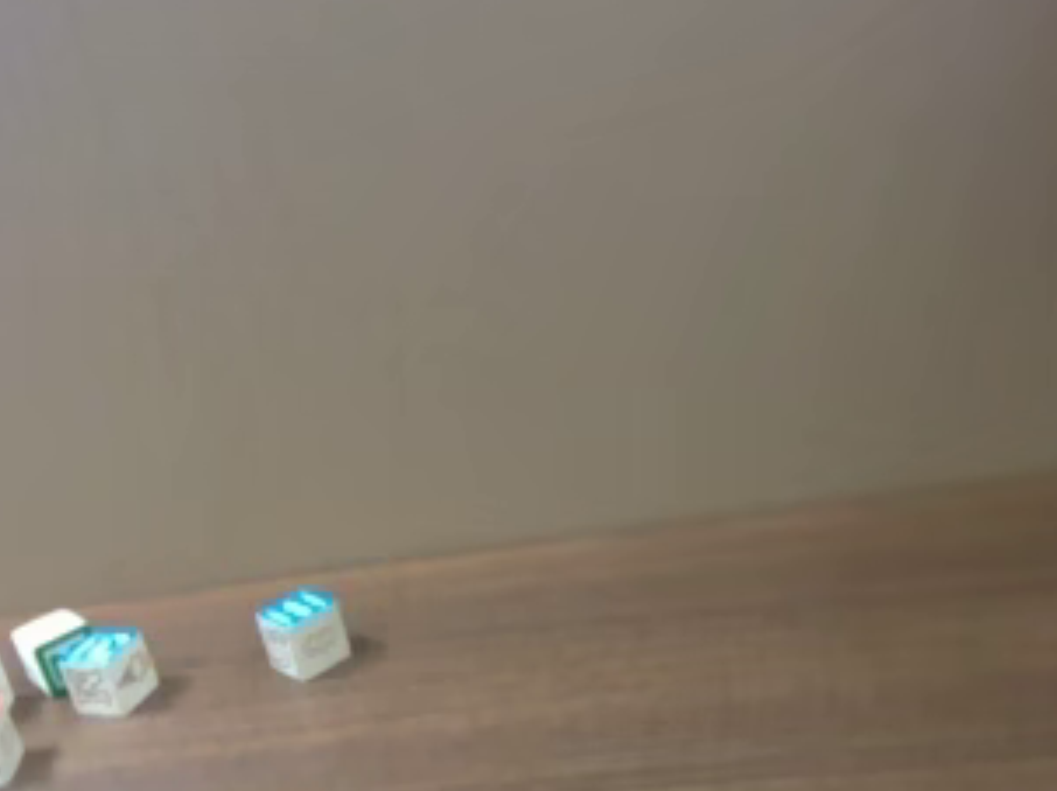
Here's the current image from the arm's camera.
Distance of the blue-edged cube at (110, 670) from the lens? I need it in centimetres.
52.7
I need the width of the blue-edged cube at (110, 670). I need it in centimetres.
4.2
